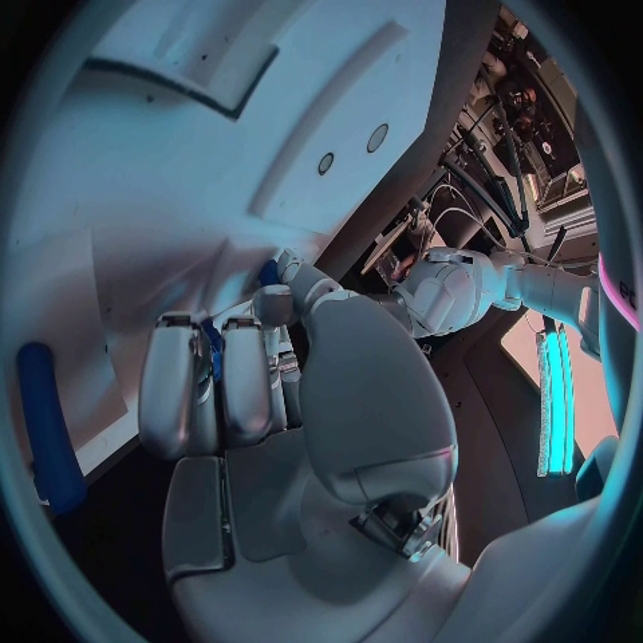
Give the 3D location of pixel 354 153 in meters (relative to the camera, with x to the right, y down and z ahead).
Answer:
(0.025, -0.088, 0.098)

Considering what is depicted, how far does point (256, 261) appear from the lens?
117 mm

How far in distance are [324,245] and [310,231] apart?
6.8cm

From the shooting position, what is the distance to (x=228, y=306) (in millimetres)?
127

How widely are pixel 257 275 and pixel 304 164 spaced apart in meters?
0.075

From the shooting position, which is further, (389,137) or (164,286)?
(389,137)

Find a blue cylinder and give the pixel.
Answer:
(48, 423)

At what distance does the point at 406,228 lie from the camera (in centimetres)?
136.5

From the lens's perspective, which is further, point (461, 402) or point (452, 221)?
point (461, 402)

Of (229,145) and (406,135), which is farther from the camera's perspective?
(406,135)

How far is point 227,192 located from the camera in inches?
2.62

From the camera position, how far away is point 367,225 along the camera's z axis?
0.339 m

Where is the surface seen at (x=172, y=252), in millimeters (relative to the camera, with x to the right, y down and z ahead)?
(-64, -25, 63)

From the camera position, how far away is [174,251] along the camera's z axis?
64 millimetres

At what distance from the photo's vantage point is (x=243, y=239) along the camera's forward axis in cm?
9.4

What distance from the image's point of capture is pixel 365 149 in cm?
10.2

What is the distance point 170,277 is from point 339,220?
0.158 meters

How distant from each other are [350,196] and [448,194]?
1.453 m
